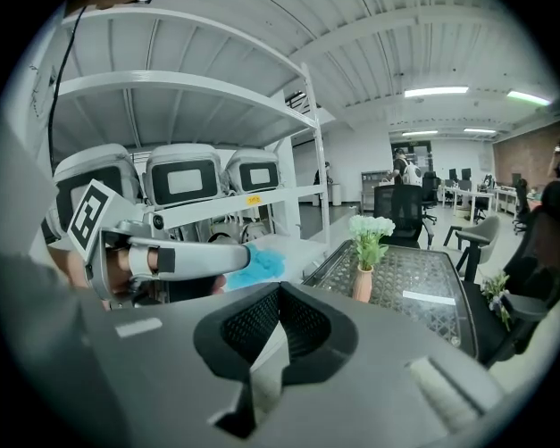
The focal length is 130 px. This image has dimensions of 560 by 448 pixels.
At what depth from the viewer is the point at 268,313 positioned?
0.289 ft

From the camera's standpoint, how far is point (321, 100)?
1.896m

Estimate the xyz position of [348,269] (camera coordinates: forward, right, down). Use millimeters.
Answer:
(573, 319, 213)

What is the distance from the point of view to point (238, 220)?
136.12 inches

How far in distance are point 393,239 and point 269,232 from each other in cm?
127.6

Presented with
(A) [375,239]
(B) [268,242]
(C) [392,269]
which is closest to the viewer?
(A) [375,239]

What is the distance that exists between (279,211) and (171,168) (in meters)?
0.969

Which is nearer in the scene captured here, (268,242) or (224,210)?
(224,210)

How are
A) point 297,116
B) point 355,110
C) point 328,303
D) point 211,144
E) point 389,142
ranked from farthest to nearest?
point 389,142 > point 355,110 > point 211,144 > point 297,116 > point 328,303

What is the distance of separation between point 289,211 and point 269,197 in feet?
2.507

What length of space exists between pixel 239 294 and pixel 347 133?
4929 mm

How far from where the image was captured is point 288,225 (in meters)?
1.256

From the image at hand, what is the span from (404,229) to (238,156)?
4.966 ft

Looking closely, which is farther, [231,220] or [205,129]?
[231,220]

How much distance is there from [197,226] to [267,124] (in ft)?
3.731

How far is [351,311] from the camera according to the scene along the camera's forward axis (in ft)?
0.204

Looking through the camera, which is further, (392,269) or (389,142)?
(389,142)

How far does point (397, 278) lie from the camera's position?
1.395 ft

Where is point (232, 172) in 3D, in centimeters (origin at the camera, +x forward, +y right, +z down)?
(62.0, -23.5, -25.2)

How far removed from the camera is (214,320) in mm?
55

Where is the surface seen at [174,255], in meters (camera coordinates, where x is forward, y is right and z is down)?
(0.087, -0.080, 0.025)

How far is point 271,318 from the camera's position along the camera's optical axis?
3.66 inches

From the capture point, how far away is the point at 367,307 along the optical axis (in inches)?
2.51
